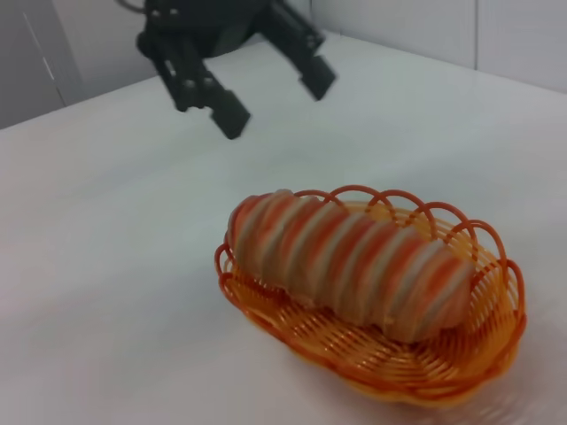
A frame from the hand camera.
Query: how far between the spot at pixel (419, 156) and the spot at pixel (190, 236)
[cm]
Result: 21.9
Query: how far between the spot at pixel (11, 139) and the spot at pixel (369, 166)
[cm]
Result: 53.7
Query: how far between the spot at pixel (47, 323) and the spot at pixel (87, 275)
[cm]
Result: 5.3
